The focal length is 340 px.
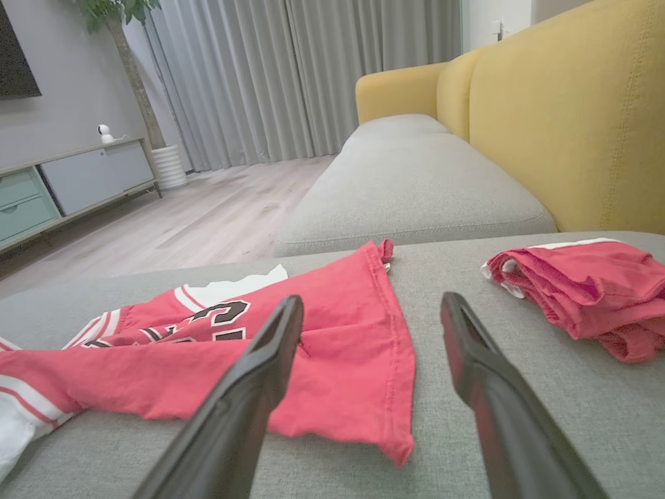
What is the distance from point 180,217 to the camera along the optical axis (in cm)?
234.5

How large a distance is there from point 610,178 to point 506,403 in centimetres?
59.3

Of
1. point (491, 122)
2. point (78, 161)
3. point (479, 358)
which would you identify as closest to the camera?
point (479, 358)

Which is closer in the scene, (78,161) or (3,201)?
(3,201)

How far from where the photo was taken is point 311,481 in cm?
18.5

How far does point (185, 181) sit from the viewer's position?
3458mm

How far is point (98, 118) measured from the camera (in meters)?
2.902

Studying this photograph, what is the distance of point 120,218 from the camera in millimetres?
2635

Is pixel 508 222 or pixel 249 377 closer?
pixel 249 377

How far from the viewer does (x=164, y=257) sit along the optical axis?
1.708 metres

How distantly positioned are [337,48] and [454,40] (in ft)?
3.597

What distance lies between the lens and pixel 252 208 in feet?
7.365

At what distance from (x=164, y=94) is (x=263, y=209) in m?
2.515

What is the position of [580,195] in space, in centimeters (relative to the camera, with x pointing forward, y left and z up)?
(54.2, -42.0, 9.4)

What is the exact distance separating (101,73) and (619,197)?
366.9 centimetres

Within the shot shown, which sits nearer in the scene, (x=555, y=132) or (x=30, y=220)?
(x=555, y=132)

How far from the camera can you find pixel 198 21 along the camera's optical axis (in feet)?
11.555

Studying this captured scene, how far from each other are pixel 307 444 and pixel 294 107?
3.835 meters

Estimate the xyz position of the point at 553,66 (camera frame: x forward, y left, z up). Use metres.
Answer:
(0.630, -0.421, 0.352)

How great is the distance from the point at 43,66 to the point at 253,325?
321.6cm

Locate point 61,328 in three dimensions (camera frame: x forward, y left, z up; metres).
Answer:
(0.402, 0.305, -0.090)

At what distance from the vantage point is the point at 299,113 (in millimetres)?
3692

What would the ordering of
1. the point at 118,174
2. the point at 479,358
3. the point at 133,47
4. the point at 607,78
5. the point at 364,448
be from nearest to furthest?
the point at 479,358 < the point at 364,448 < the point at 607,78 < the point at 118,174 < the point at 133,47
